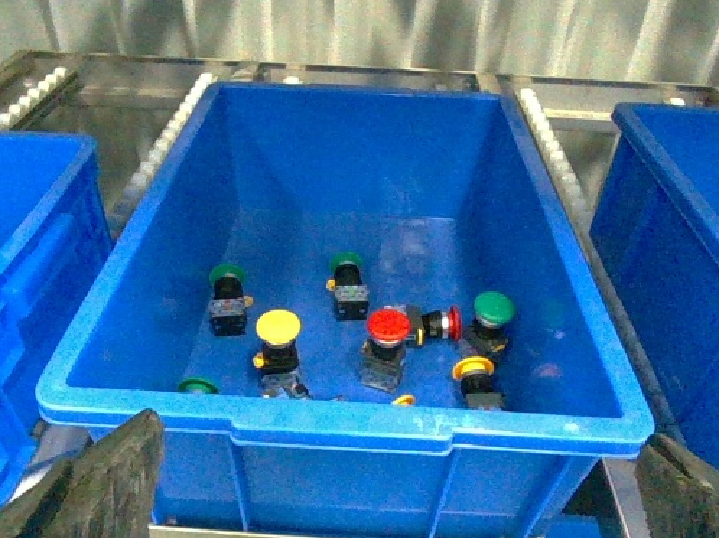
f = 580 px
In the picture, would the yellow cap located at (276, 329) be moved right or left to get to the red cap located at (387, 328)? Answer: Right.
Is the yellow cap located at (276, 329) too wide for the robot's fingers, which open to 20 mm? (yes/no) Answer: Yes.
width of the red cap located at (387, 328) less than 59 mm? (yes/no) Answer: Yes.
